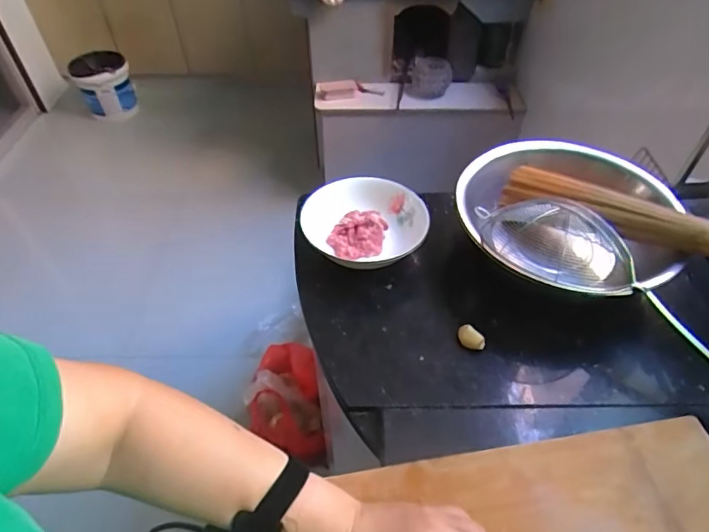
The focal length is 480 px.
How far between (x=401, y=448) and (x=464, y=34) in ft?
4.930

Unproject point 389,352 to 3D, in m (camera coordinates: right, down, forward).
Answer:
(0.043, 0.104, 0.577)

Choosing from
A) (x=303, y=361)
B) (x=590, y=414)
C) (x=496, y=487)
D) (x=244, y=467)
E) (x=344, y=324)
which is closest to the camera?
(x=244, y=467)

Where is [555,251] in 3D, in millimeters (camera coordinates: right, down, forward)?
(268, -20, 637)

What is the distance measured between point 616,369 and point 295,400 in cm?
90.5

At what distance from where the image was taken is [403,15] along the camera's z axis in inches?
60.77

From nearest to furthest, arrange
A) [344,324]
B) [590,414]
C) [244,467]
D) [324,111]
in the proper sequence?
[244,467] < [590,414] < [344,324] < [324,111]

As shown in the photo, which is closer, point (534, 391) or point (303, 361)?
point (534, 391)

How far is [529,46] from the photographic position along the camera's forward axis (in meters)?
1.544

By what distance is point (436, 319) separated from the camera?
611mm

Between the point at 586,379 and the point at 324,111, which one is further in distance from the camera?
the point at 324,111

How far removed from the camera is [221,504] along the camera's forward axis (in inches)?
13.73

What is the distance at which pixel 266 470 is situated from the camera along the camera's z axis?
37.0 cm

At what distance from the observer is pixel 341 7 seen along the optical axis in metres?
1.515

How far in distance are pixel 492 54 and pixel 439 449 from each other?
4.929 feet

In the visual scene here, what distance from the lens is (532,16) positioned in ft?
4.897

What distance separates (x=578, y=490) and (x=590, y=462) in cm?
3.2

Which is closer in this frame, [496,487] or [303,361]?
[496,487]

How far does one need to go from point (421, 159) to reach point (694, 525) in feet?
4.835

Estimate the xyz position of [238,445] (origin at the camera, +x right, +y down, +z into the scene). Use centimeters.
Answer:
(-9.0, 14.0, 37.3)

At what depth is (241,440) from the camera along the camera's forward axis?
1.239 ft

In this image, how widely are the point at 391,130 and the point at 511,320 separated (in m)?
1.230

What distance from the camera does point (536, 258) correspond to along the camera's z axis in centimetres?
65.3
